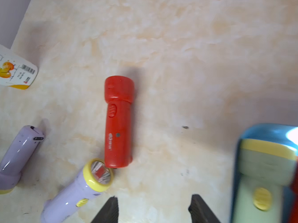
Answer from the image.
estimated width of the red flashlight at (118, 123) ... 3.6cm
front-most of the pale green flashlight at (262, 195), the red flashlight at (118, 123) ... the pale green flashlight
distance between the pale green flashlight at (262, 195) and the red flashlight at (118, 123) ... 17.9cm
